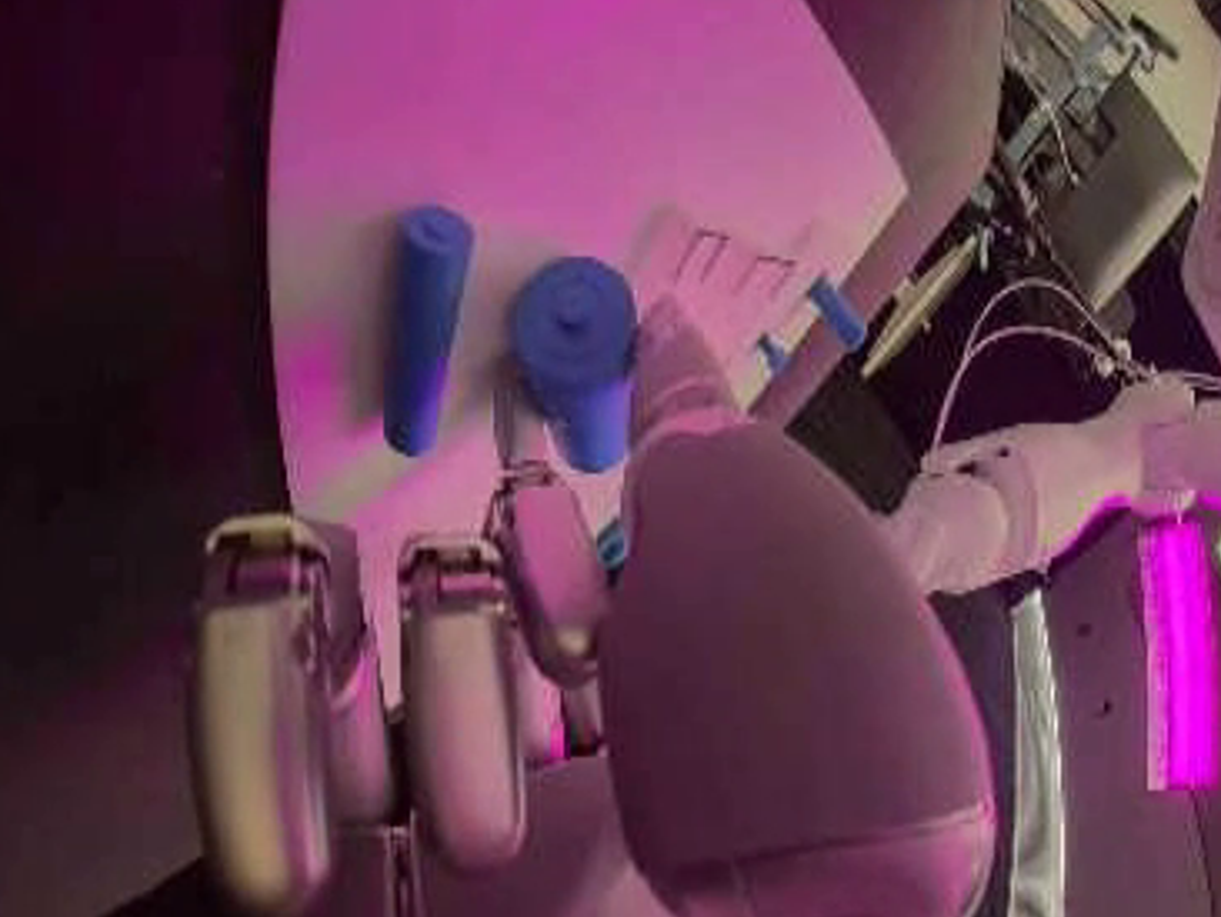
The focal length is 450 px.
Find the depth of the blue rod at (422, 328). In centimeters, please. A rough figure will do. Approx. 8 cm.
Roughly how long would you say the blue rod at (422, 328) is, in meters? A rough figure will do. Approx. 0.05 m.
